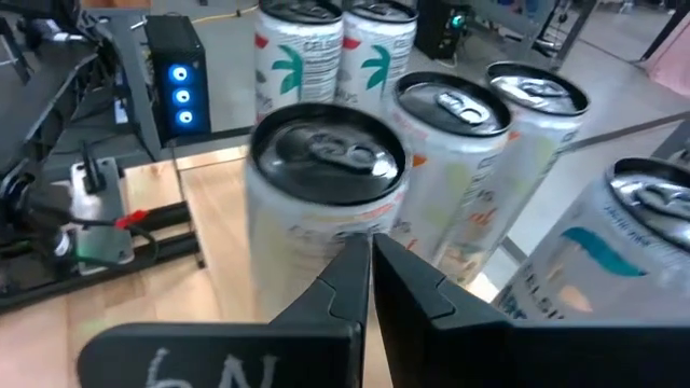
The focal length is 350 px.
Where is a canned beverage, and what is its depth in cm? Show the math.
Position in the image: (327, 168)
Opposite edges: (248, 213), (399, 205)
Apparent size = √((399 - 248)² + (213 - 205)²) = 151 px
Actual size ≈ 5.1 cm
Depth = focal length × actual size / apparent size = 350 × 5.1 / 151 = 11.8 cm
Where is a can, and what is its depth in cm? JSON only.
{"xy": [605, 269], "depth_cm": 12.1}
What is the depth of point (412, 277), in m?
0.07
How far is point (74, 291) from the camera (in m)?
0.37
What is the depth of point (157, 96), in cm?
168.0
